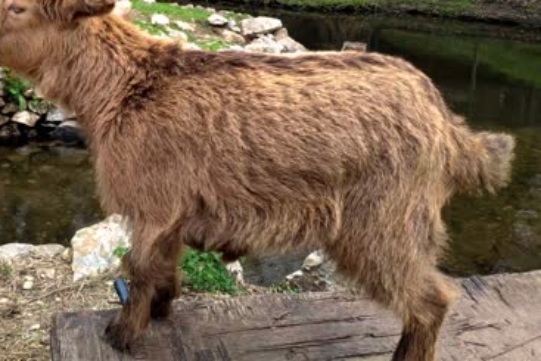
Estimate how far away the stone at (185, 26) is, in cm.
1156.2
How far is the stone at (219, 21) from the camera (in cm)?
1212.5
